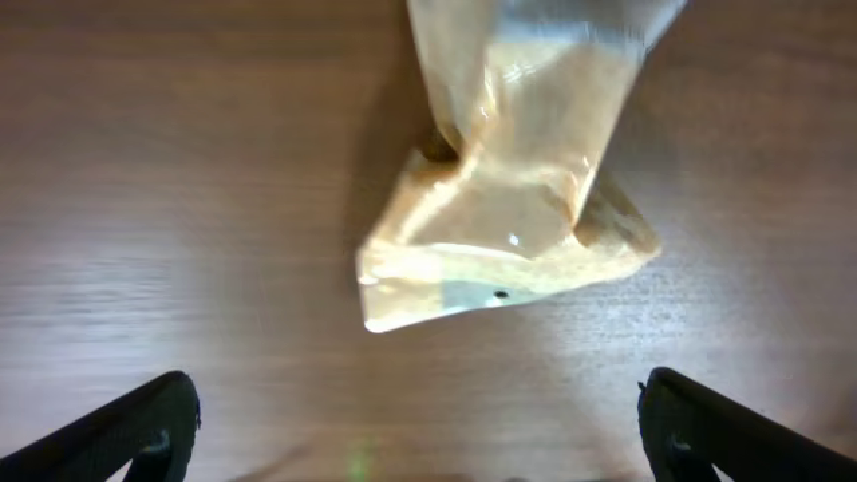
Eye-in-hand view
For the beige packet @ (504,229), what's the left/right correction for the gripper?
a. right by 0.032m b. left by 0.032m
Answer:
a.
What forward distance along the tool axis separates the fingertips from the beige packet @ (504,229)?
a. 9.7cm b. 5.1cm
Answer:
a.
